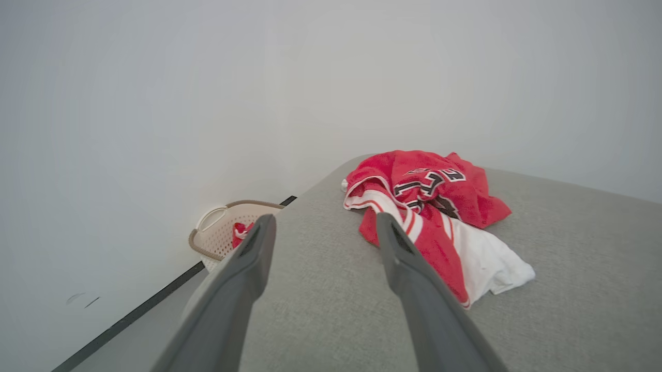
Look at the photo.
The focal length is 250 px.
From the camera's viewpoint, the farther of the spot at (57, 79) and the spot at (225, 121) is the spot at (225, 121).
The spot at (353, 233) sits 324mm from the camera.
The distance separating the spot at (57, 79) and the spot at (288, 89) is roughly 558mm.
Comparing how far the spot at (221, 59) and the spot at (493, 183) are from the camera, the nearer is the spot at (493, 183).
